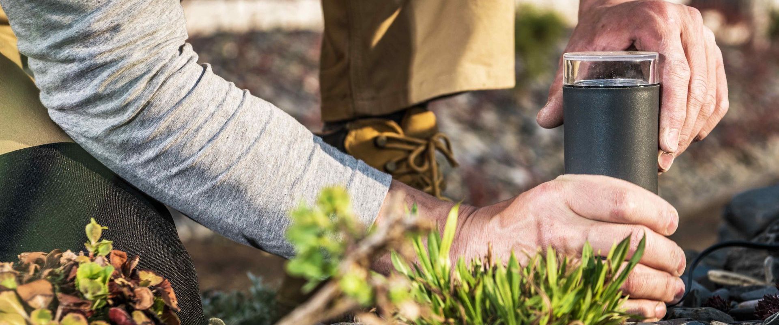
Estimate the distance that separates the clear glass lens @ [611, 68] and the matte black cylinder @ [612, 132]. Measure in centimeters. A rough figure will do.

Roughly 5 cm.

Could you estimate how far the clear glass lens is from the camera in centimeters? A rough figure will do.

That's 69 cm.

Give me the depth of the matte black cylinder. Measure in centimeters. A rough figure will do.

Roughly 67 cm from the viewpoint.

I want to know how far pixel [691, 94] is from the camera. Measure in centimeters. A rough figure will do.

Around 74 cm.

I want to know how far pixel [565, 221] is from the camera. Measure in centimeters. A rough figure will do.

66 cm or so.

